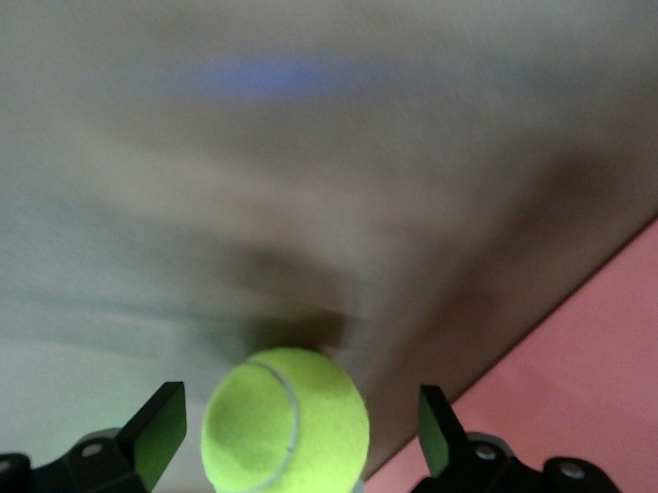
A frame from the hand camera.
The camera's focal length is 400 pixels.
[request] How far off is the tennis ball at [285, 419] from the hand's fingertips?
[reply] 4.5 cm
